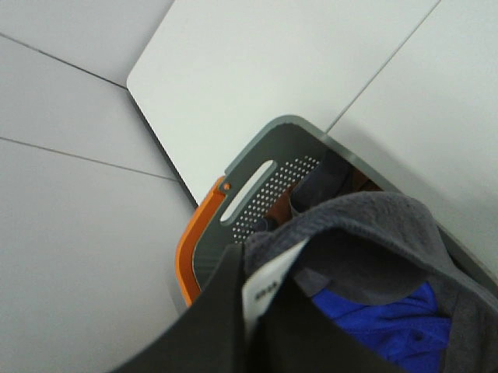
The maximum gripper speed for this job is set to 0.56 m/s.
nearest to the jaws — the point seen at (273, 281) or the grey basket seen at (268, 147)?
the point seen at (273, 281)
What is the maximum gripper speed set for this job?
0.56 m/s
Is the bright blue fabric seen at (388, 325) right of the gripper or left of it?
right
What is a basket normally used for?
It is normally used for holding and carrying items.
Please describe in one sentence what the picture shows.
A grey basket with an orange handle holds pieces of cloth on a pale surface, partly hidden by a dark, blurred object in the foreground.
